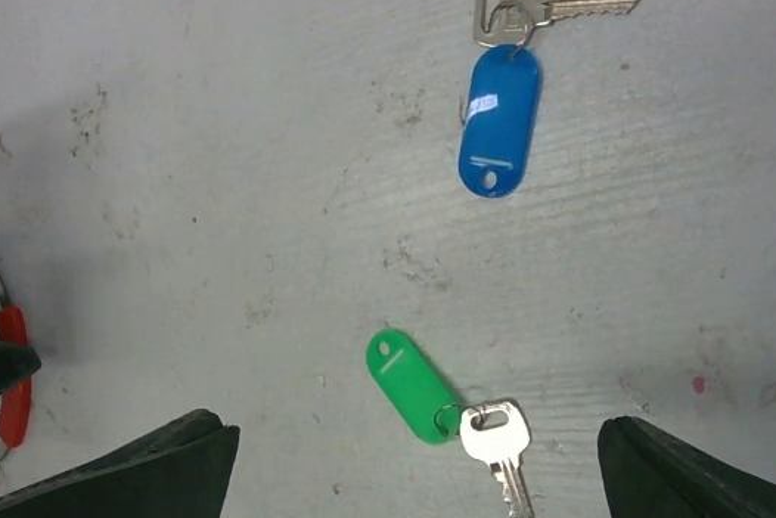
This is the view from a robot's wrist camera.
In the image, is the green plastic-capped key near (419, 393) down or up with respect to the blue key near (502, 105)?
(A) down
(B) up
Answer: (A)
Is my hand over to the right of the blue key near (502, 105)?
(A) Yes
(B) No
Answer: (B)
